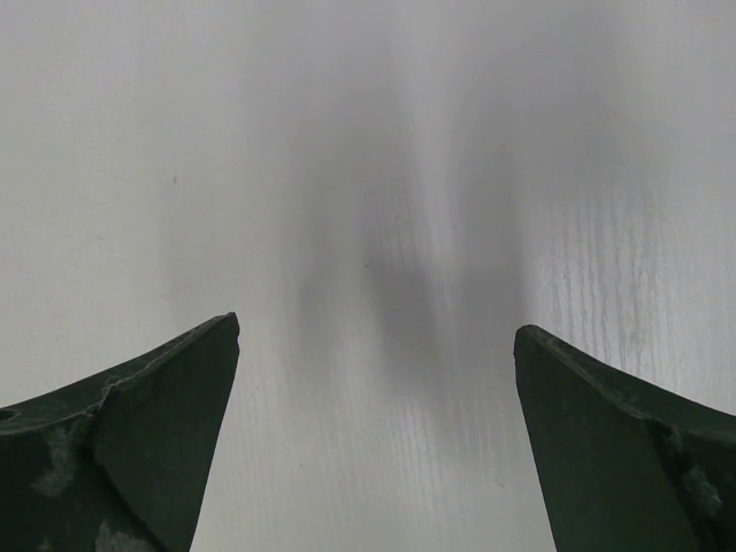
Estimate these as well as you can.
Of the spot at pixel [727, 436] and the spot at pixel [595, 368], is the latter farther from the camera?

Yes

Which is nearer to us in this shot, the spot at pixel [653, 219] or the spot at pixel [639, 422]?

The spot at pixel [639, 422]

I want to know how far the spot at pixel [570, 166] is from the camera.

182 mm

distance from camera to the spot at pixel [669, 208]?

176 mm

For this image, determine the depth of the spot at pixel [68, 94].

224 mm

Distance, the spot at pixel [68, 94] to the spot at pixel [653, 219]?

249 mm

